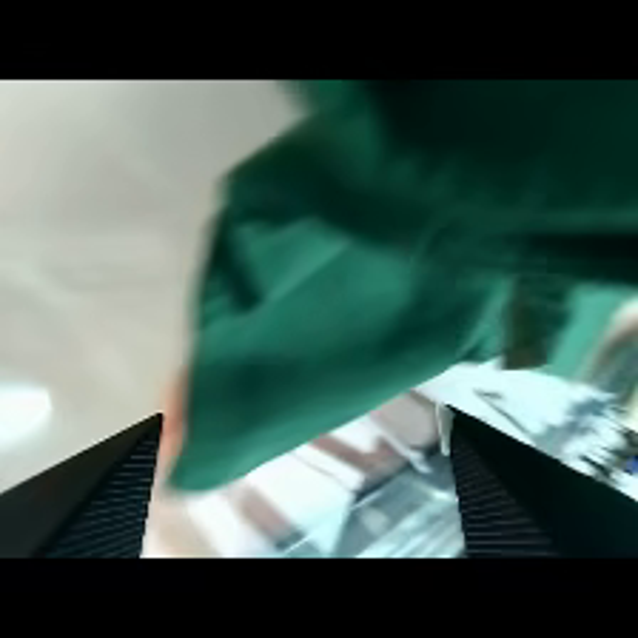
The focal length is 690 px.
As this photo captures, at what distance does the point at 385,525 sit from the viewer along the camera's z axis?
47.1 cm

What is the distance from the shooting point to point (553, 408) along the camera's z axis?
664 mm

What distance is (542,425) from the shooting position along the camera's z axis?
665 millimetres

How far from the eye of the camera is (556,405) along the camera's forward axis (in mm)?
666

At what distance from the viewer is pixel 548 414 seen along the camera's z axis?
66.2 cm

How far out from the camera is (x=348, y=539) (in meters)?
0.438
